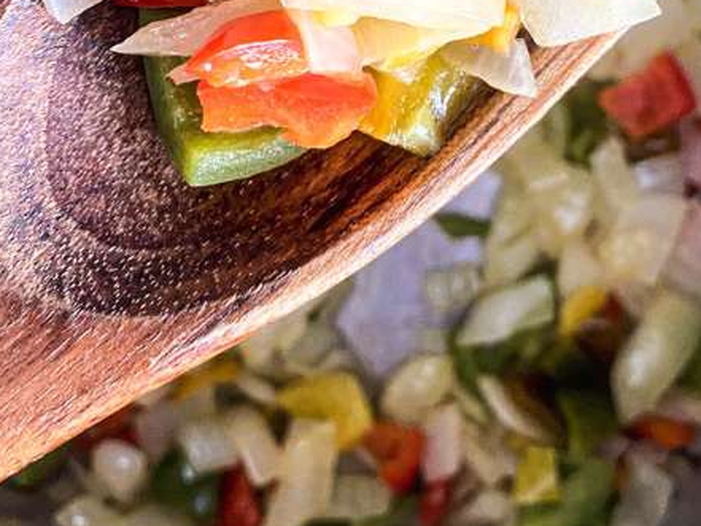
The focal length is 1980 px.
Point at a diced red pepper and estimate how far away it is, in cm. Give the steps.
Pixel: (291, 107)
Edge pixels: (202, 108), (374, 102)
Span in the image = √((374 - 202)² + (108 - 102)²) = 172 px
Actual span ≈ 1.4 cm
Depth = focal length × actual span / span in the image = 1980 × 1.4 / 172 = 16.1 cm
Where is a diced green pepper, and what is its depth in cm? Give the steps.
Pixel: (196, 140)
Edge pixels: (140, 16), (258, 174)
Span in the image = √((258 - 140)² + (174 - 16)²) = 197 px
Actual span ≈ 1.7 cm
Depth = focal length × actual span / span in the image = 1980 × 1.7 / 197 = 17.1 cm
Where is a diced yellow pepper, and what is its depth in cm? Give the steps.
Pixel: (331, 404)
Edge pixels: (286, 385), (371, 421)
Span in the image = √((371 - 286)² + (421 - 385)²) = 92 px
Actual span ≈ 1.1 cm
Depth = focal length × actual span / span in the image = 1980 × 1.1 / 92 = 23.7 cm
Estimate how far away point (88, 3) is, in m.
0.180
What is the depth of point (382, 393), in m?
0.237
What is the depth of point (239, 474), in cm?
23.3
